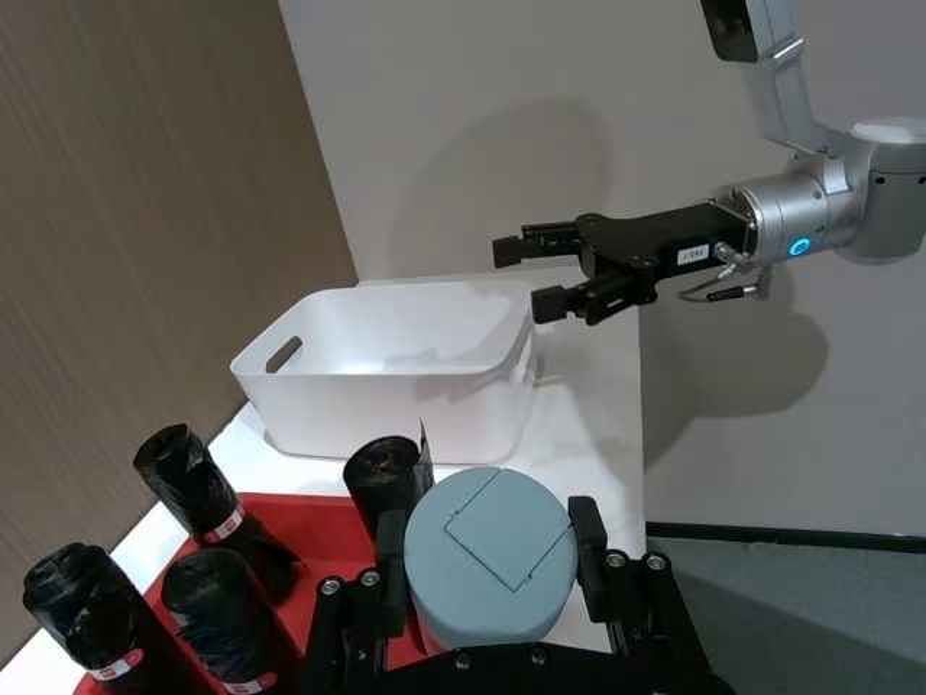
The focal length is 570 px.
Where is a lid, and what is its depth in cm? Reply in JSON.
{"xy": [485, 558], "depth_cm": 16.2}
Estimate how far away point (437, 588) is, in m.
0.158
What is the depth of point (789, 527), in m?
1.184
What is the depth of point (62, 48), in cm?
52.1
